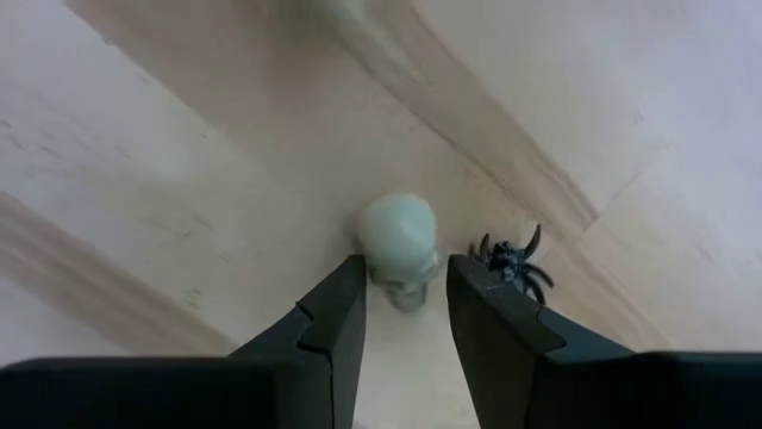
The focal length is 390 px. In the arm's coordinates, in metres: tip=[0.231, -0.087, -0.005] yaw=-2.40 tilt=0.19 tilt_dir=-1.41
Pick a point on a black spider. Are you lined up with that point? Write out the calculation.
Black spider: pixel (514, 262)
Going straight down, the gripper lands at: (416, 277)
Gap right in the picture ≈ 0.030 m
Gap up in the picture ≈ 0.003 m
Picture right, in the arm's axes = (cos(yaw), sin(yaw)) = (cos(-2.40), sin(-2.40)) = (-0.737, -0.675)
Picture up, in the arm's axes = (-sin(yaw), cos(yaw)) = (0.675, -0.737)
Move = gap right · picture right + gap up · picture up = 0.030 · (-0.737, -0.675) + 0.003 · (0.675, -0.737) = (-0.020, -0.022) m
New position = tip + move = (0.231, -0.087) + (-0.020, -0.022) = (0.211, -0.109) m
Length of the move = √((-0.020)² + (-0.022)²) = 0.030 m
Lined up (within 0.02 m)? 0.030 ≥ 0.02, so no
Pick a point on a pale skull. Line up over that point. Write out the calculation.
Pale skull: pixel (400, 246)
Going straight down, the gripper lands at: (416, 277)
Gap right in the picture ≈ -0.005 m
Gap up in the picture ≈ 0.010 m
Picture right, in the arm's axes = (cos(yaw), sin(yaw)) = (cos(-2.40), sin(-2.40)) = (-0.737, -0.675)
Picture up, in the arm's axes = (-sin(yaw), cos(yaw)) = (0.675, -0.737)
Move = gap right · picture right + gap up · picture up = -0.005 · (-0.737, -0.675) + 0.010 · (0.675, -0.737) = (0.010, -0.004) m
New position = tip + move = (0.231, -0.087) + (0.010, -0.004) = (0.241, -0.091) m
Length of the move = √(0.010² + (-0.004)²) = 0.011 m
Lined up already (within 0.02 m)? 0.011 < 0.02, so yes
